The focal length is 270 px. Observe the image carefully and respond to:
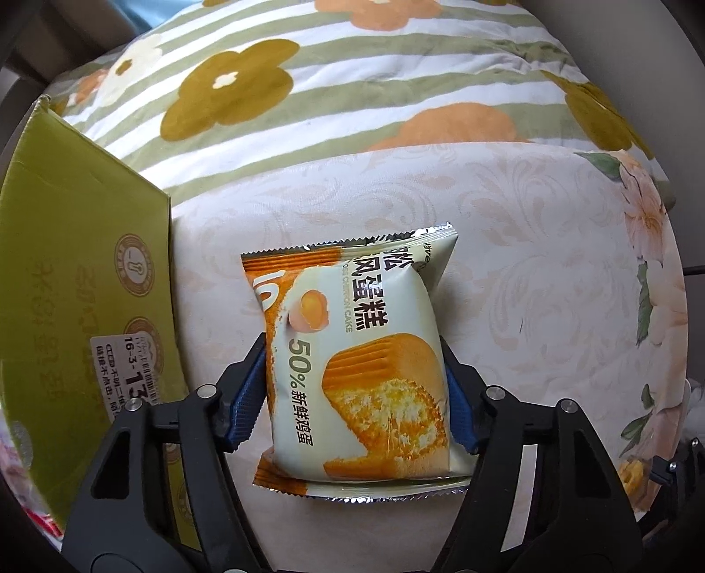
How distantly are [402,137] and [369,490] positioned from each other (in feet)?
1.159

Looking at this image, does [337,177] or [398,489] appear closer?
[398,489]

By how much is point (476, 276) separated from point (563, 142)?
13.78 inches

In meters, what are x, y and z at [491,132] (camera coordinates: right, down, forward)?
(0.186, -0.184, 0.292)

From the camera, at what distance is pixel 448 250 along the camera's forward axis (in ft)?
0.359

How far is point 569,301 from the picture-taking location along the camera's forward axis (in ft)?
0.445

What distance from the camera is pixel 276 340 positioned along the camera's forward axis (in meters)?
0.098

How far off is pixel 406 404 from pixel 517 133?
37.6 centimetres

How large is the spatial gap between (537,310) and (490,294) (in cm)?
3.7

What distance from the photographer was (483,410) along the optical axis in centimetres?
6.9

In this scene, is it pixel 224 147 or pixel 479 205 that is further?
pixel 224 147

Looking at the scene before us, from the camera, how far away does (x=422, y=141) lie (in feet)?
1.004

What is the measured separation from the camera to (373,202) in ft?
0.499

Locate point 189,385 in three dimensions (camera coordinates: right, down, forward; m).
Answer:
(-0.104, 0.074, 0.141)

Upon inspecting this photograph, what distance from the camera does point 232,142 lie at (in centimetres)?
36.5

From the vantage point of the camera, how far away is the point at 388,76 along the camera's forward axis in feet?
1.257

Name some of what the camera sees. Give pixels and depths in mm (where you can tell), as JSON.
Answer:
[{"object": "chiffon cake packet", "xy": [353, 353], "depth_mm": 89}, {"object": "green box", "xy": [84, 282]}, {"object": "striped floral quilt", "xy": [353, 88], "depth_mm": 377}]

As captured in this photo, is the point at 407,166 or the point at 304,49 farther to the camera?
the point at 304,49
